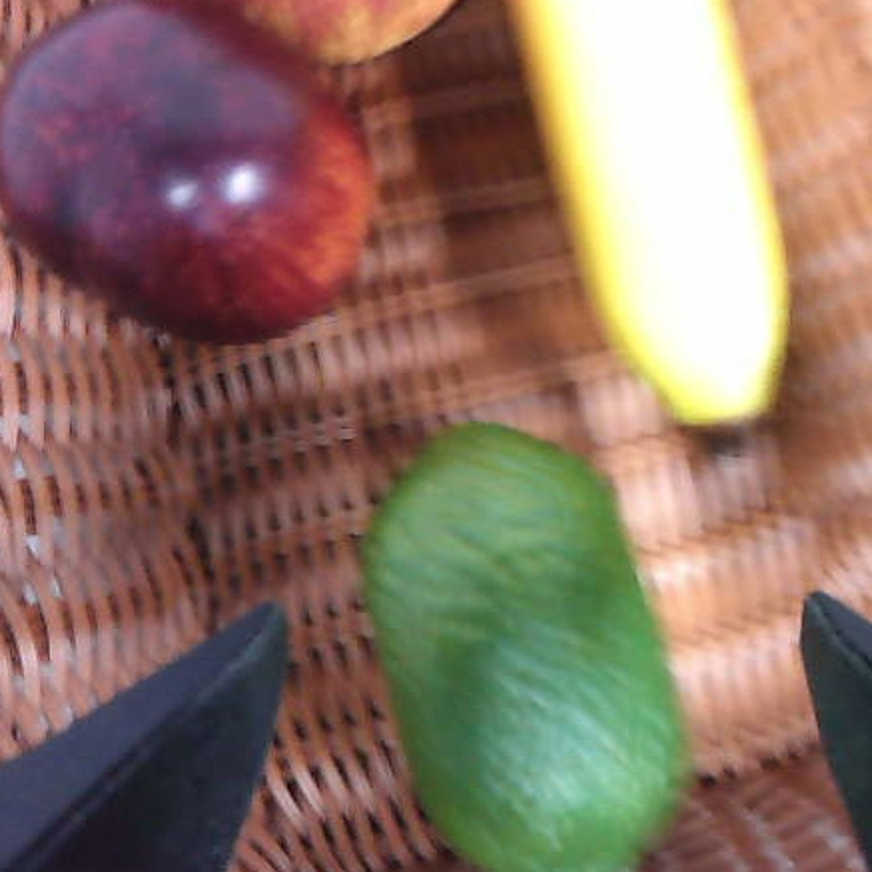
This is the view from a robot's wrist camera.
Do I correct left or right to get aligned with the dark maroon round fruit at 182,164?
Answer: Left, I think.
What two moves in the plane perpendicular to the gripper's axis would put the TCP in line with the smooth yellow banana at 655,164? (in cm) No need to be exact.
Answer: You'd move 2 centimeters right and 5 centimeters up.
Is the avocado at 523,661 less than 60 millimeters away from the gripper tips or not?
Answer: yep
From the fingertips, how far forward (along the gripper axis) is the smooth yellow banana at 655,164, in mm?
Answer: About 75 millimeters along the axis.
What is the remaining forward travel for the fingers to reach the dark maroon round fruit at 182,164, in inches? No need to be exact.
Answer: 2 inches in the pointing direction.
